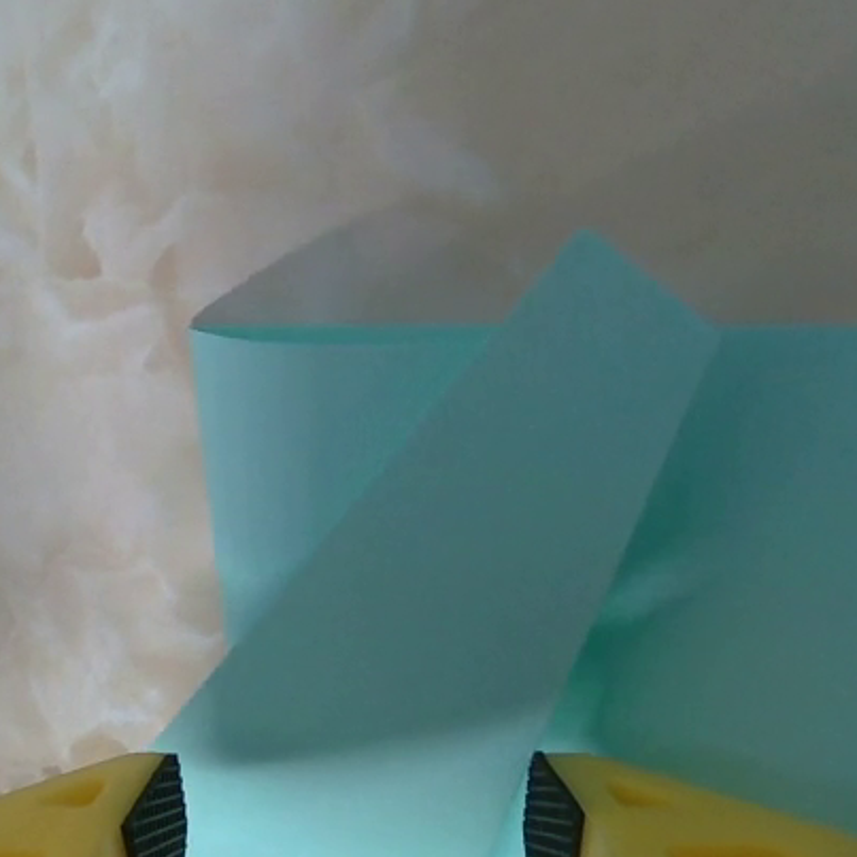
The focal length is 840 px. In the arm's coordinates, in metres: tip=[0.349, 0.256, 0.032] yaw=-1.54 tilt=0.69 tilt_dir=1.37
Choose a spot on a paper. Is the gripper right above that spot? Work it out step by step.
Paper: pixel (479, 575)
Going straight down, the gripper lands at: (411, 747)
Offset right in the image: about 0.006 m
Offset up in the image: about 0.023 m
Image right, in the arm's axes = (cos(yaw), sin(yaw)) = (cos(-1.54), sin(-1.54)) = (0.031, -1.000)
Image up, in the arm's axes = (-sin(yaw), cos(yaw)) = (1.000, 0.031)
Move = offset right * image right + offset up * image up = 0.006 * (0.031, -1.000) + 0.023 * (1.000, 0.031) = (0.023, -0.005) m
New position = tip + move = (0.349, 0.256) + (0.023, -0.005) = (0.372, 0.251) m
Distance to move = sqrt(0.023^2 + (-0.005)^2) = 0.024 m
Lined up (within 0.02 m)? 0.024 >= 0.02, so no
